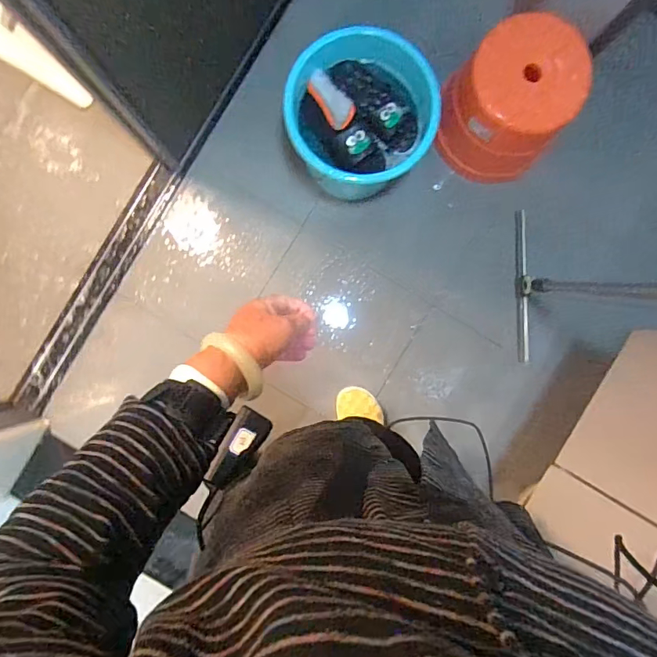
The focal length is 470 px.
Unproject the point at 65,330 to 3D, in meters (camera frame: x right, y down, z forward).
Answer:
(-0.647, 0.006, 1.159)

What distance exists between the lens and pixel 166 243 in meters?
1.183

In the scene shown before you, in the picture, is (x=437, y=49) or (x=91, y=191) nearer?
(x=91, y=191)

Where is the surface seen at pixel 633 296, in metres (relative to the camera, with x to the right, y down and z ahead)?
(0.708, -0.074, 1.099)

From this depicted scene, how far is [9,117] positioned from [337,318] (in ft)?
3.102

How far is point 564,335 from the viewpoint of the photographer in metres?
1.169

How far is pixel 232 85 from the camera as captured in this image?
1.192 m

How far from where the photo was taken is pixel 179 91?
111.0cm

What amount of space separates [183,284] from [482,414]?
2.729ft

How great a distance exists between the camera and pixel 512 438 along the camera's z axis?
3.918 feet

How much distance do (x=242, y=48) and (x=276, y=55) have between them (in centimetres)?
9.2

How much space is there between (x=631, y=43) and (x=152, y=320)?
1355 millimetres

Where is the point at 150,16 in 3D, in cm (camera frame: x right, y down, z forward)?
(-37.8, -66.3, 101.0)

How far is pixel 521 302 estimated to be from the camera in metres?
1.182

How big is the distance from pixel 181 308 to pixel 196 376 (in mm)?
862

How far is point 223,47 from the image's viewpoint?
1149mm

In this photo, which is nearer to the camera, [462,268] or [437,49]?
[462,268]

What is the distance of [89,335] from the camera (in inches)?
45.81

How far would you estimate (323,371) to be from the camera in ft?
4.008

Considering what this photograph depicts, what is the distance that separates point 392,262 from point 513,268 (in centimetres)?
30.4

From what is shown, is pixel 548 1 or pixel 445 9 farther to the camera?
pixel 445 9
